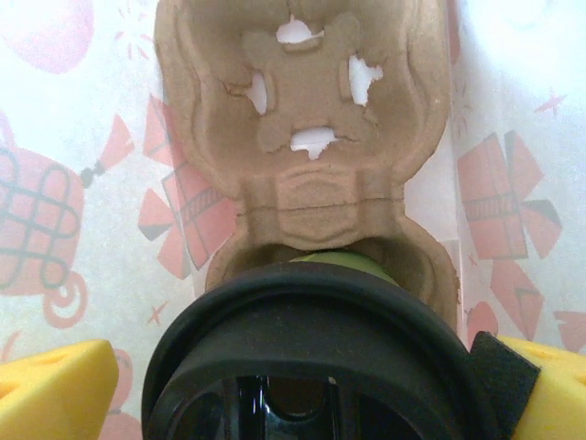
Q1. Guess how far pixel x=514, y=345 is from the lens. Tell me briefly.
A1. Maybe 82 millimeters.

Q2. Estimate the distance that separates pixel x=547, y=411 and pixel x=539, y=357. Tell me briefly.
A2. Somewhere around 12 millimeters.

Q3. Estimate how far from the lens pixel x=85, y=378 is. Tell me briefly.
A3. About 81 millimeters from the camera.

Q4. How far off is pixel x=539, y=357 from whoever took this picture? Tell me briefly.
A4. Depth: 76 millimeters.

Q5. Find the distance between pixel x=546, y=375 and the camera. Tell me briefly.
A5. 68 millimeters.

